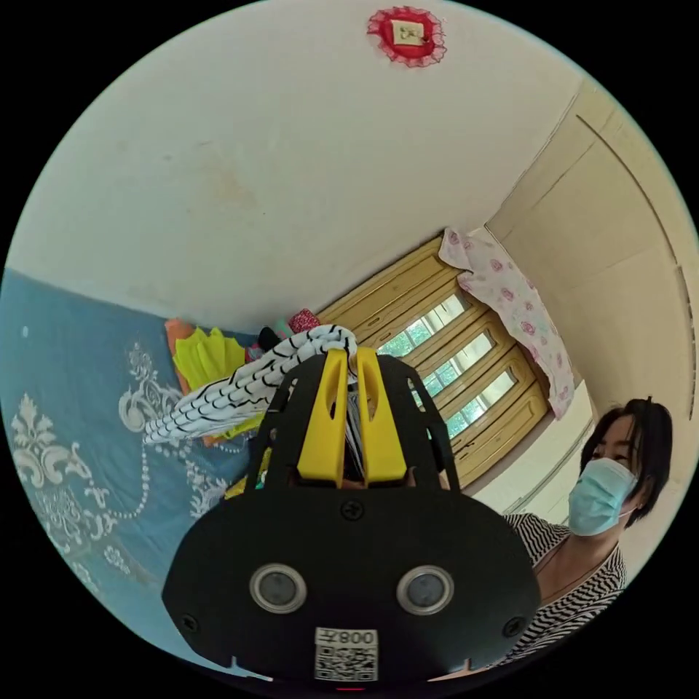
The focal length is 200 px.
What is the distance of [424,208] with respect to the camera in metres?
1.351

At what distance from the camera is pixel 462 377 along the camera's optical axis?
186.5cm

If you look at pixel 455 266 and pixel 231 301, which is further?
pixel 455 266

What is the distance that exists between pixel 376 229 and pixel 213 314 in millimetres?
1250

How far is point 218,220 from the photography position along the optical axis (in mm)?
609

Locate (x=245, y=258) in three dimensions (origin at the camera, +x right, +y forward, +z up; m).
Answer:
(-0.539, 0.883, 0.489)

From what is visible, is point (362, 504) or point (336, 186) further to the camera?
point (336, 186)

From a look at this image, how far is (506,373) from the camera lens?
1.772m

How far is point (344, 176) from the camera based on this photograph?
0.763m

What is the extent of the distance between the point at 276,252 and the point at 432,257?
166.9cm

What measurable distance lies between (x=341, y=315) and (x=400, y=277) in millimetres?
739

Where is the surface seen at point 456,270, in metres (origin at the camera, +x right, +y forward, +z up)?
(1.109, 1.877, 0.887)

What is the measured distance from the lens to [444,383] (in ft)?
6.217

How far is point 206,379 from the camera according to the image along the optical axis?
0.791 meters

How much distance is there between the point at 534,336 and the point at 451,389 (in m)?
1.036

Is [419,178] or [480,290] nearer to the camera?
[419,178]

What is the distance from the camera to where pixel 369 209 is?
109.2 centimetres

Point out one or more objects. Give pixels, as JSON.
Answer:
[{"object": "striped long sleeve", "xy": [240, 386]}]
